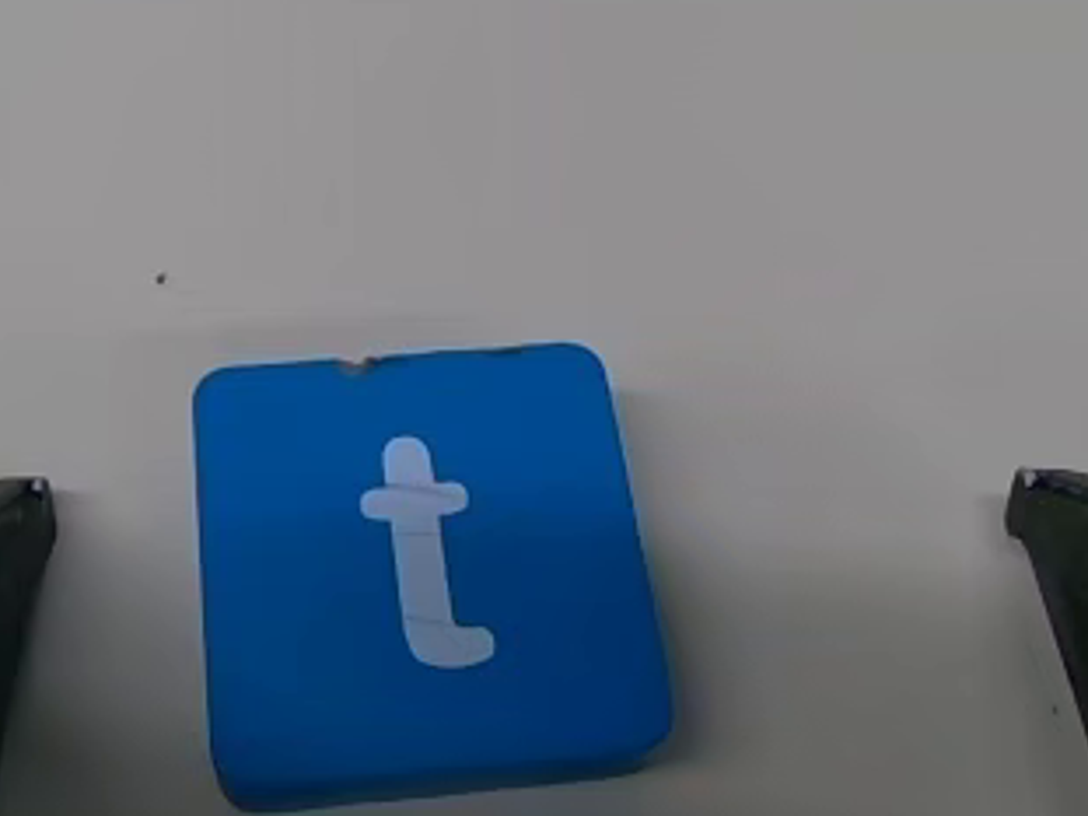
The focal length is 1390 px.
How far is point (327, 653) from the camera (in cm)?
9.4
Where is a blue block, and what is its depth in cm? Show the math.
Location: (428, 604)
Edges: (412, 353), (446, 790)
Apparent span = sqrt((446 - 412)**2 + (790 - 353)**2) = 438 px
True span ~ 3.2 cm
Depth = focal length * true span / apparent span = 1390 * 3.2 / 438 = 10.2 cm
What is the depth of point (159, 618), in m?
0.108
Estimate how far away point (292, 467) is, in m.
0.100
